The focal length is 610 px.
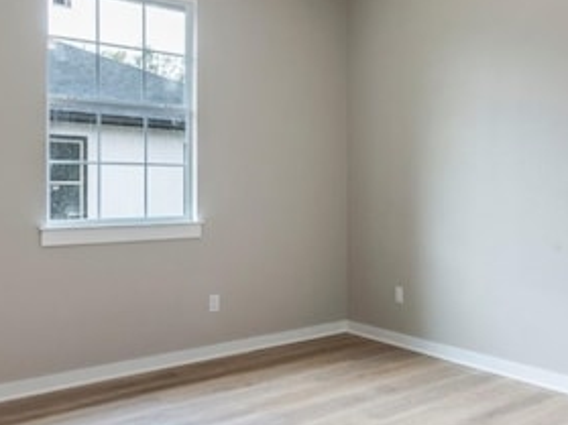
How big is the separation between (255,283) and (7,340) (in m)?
1.57

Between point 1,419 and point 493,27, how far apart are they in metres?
3.51

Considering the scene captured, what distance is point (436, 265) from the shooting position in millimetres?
4155

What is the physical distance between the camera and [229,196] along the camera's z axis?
439 centimetres

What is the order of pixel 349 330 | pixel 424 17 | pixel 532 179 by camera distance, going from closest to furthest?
pixel 532 179
pixel 424 17
pixel 349 330

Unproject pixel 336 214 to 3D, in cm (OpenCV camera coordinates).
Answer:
(45, 1, 491)

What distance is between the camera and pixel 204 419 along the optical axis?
3197 millimetres

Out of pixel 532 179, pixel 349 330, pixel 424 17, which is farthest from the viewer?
pixel 349 330

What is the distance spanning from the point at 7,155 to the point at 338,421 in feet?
7.55

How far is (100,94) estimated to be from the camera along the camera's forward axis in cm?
394

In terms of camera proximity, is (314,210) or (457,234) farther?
(314,210)

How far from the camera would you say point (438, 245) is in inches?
163

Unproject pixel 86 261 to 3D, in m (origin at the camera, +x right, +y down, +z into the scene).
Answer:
(-1.14, 0.28, 3.88)

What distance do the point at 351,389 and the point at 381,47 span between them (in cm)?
252

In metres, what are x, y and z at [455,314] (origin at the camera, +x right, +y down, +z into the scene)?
(1.17, 0.69, 4.03)

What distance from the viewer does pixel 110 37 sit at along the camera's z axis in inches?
156

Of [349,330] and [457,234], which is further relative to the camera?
[349,330]

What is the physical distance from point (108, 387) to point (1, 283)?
2.73ft

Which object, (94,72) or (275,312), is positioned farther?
(275,312)

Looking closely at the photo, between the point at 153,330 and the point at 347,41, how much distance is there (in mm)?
2635

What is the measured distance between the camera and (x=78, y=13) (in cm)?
386

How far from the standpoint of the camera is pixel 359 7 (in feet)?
15.7

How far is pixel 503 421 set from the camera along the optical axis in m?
2.97
